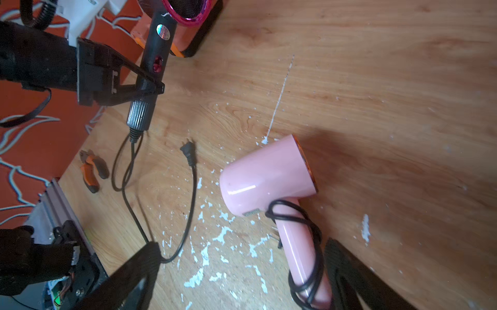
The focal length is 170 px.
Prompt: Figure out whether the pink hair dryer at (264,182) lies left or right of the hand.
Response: Right

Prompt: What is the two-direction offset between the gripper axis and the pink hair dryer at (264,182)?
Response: Right 24 mm, down 33 mm

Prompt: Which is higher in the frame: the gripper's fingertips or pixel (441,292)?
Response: The gripper's fingertips

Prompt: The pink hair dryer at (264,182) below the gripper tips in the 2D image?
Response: No

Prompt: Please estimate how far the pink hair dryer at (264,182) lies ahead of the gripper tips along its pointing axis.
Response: Approximately 103 mm

